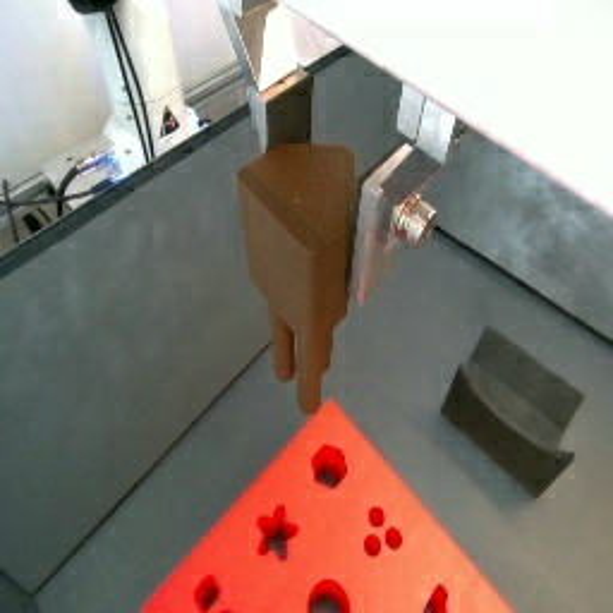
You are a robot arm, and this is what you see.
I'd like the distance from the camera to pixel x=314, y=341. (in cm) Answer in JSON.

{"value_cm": 14.4}

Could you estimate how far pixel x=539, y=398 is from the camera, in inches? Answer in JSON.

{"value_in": 17.7}

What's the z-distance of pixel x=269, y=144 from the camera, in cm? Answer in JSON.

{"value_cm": 13.8}

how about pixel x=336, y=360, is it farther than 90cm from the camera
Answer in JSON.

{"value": false}

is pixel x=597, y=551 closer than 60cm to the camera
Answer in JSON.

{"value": true}

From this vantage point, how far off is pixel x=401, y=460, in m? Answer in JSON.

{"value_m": 0.430}

